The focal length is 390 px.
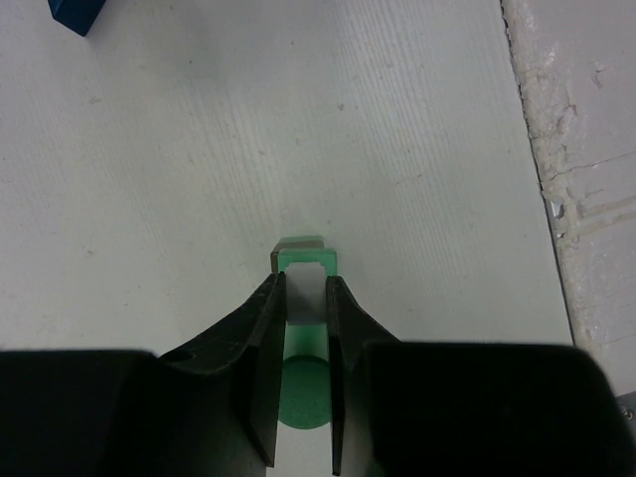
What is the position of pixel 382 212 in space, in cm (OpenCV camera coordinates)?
(3.9, -2.0, 26.0)

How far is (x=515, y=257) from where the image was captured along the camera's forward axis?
0.868 feet

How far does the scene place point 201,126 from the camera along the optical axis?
9.90 inches

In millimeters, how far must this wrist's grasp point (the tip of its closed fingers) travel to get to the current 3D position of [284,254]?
49

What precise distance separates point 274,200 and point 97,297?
14.2 cm

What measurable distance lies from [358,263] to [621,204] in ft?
0.593

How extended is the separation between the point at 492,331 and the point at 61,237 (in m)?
0.306

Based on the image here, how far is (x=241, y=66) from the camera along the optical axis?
0.246 m

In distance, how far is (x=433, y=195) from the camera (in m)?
0.258

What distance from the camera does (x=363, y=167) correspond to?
10.06 inches

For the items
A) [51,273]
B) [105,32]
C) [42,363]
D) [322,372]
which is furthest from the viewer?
[51,273]

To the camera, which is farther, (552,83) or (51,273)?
(51,273)

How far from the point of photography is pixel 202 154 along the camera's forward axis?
10.01 inches

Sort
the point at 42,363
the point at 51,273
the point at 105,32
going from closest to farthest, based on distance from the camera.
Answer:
1. the point at 42,363
2. the point at 105,32
3. the point at 51,273

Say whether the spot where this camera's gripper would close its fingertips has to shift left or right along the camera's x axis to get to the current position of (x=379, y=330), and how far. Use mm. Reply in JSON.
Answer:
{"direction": "right", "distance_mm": 21}

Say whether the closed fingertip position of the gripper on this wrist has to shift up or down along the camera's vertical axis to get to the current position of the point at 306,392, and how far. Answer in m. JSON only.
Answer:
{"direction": "down", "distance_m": 0.029}

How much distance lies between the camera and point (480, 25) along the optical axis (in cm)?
24.3

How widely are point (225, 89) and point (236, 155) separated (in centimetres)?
4.2

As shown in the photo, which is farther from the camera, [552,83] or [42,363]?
[552,83]

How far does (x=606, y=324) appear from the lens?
269 mm

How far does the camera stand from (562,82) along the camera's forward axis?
24.5cm

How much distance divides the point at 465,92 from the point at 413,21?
0.056 m

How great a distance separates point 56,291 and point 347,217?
20.9 centimetres

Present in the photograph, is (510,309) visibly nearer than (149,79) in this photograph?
No

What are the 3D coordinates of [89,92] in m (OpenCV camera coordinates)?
(-0.152, -0.096, 0.248)

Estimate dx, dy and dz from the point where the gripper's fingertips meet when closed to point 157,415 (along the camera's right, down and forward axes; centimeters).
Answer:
(-1.3, -0.3, -10.0)

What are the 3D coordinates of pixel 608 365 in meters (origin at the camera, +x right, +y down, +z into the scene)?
(0.203, 0.088, 0.273)
